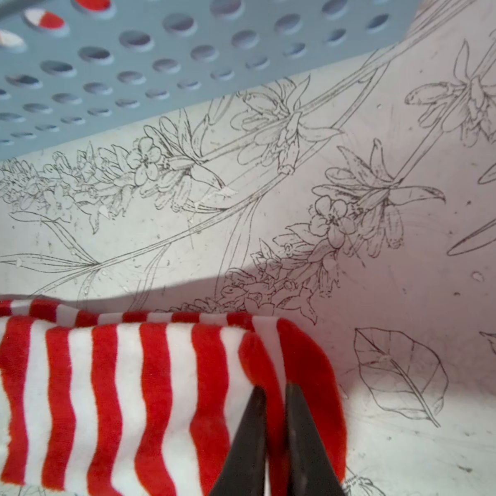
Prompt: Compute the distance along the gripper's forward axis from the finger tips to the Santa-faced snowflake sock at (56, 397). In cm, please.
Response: 3.7

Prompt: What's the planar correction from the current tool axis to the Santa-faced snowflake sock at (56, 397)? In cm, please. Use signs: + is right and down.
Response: [-11.9, 5.0]

